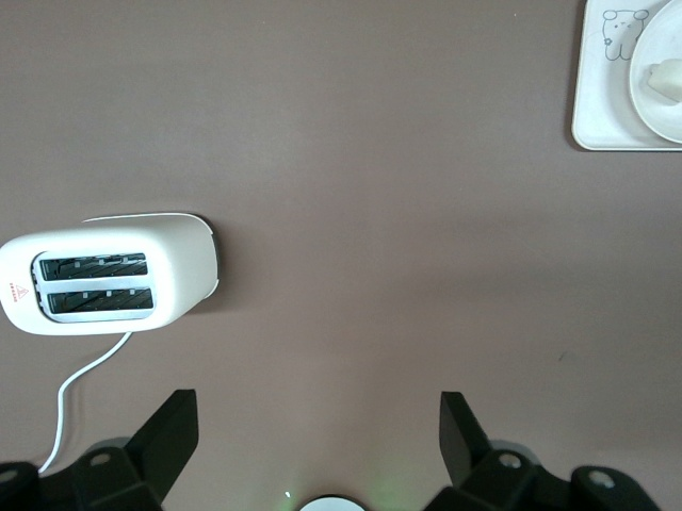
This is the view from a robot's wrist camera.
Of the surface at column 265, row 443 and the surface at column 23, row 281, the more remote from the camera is the surface at column 265, row 443.
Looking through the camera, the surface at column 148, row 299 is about fifty-one centimetres away.
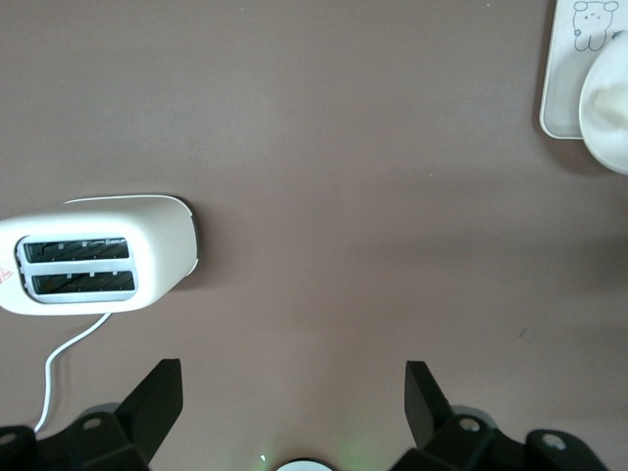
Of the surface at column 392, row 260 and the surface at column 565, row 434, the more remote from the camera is the surface at column 392, row 260.
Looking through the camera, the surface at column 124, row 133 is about fifty-eight centimetres away.
